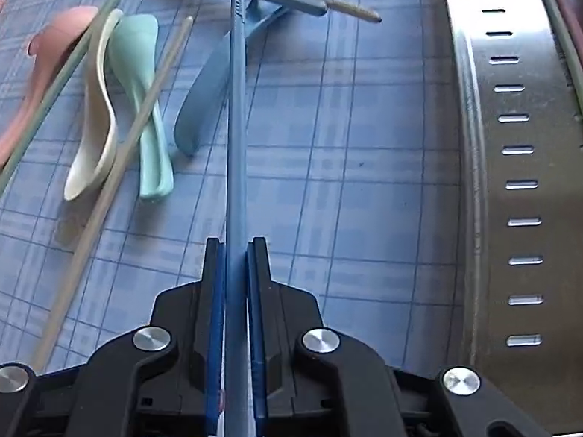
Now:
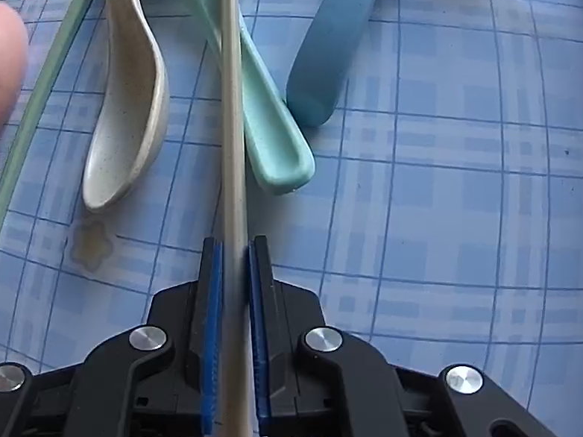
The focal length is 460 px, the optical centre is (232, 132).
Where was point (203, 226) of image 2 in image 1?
[127, 218]
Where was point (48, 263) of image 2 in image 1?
[42, 243]
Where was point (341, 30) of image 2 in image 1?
[204, 98]
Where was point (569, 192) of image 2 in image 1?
[359, 192]
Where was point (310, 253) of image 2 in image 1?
[180, 230]
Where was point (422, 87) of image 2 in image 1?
[261, 128]
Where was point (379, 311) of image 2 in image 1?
hidden
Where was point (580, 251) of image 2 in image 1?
[364, 233]
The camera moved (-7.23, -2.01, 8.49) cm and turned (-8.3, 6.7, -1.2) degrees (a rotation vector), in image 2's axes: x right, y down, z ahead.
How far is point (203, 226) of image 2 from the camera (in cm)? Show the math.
In image 1: (127, 218)
Lens distortion: small
Corrected for the turn = (127, 218) rotated by (8.3, -6.7, 1.2) degrees = (70, 149)
Disparity in x = 70 - 203 = -133 px
Pixels from centre = 70 - 232 = -162 px
Depth = (focal length * move right - pixels from centre * move ahead) / disparity = (460 * (-7.23) - (-162) * 8.49) / (-133) = (-3325.8 - (-1375.38)) / (-133) = -1950.42 / (-133) = 14.7 cm
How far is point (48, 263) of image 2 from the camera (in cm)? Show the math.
In image 1: (42, 243)
Lens distortion: too large to triangulate
Depth ~ 14.8 cm
